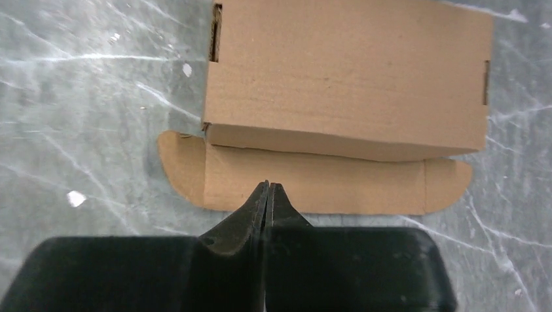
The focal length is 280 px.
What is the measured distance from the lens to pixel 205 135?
0.18 m

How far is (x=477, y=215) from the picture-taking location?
0.25 meters

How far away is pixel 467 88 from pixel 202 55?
17.5 centimetres

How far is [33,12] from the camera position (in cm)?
16.8

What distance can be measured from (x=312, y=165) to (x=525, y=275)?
25.2 centimetres

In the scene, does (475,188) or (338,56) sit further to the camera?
(475,188)

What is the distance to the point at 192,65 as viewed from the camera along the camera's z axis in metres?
0.19

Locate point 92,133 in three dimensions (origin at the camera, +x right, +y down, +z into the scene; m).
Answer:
(-0.114, -0.014, 0.178)

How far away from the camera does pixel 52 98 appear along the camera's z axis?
0.564 ft

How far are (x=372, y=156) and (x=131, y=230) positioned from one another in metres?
0.17

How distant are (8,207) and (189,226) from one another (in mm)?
104

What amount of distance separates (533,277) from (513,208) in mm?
75

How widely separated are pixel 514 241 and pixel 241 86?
0.981 feet

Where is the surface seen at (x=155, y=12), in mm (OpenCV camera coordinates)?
(-78, -93, 184)

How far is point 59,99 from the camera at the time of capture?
17.3cm

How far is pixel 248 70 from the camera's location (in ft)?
0.48

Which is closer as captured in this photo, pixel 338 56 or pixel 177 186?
pixel 338 56

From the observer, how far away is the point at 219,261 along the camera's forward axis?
1.71 inches

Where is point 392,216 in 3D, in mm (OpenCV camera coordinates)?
(96, 50, 232)

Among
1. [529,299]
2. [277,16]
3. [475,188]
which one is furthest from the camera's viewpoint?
[529,299]

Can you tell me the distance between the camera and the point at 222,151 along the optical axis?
0.19m

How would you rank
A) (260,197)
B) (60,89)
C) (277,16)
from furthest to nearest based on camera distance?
1. (60,89)
2. (277,16)
3. (260,197)
